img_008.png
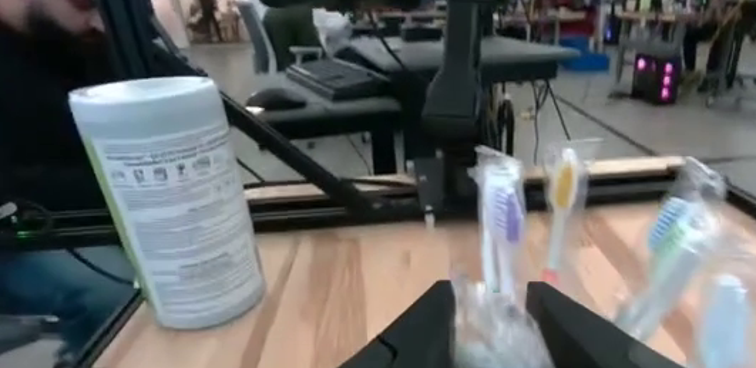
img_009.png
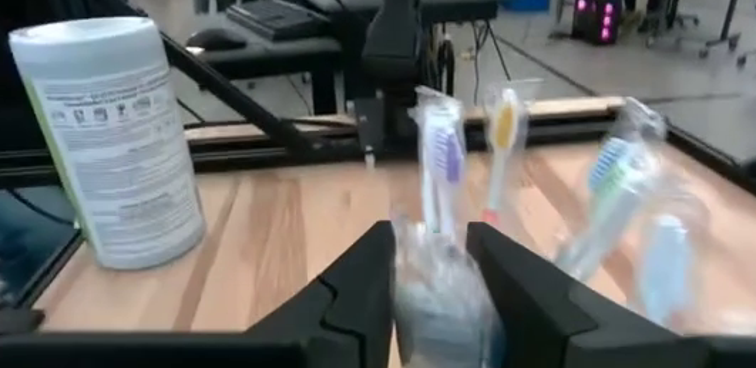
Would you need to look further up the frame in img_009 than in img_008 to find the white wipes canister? Yes
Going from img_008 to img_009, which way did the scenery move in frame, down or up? Up
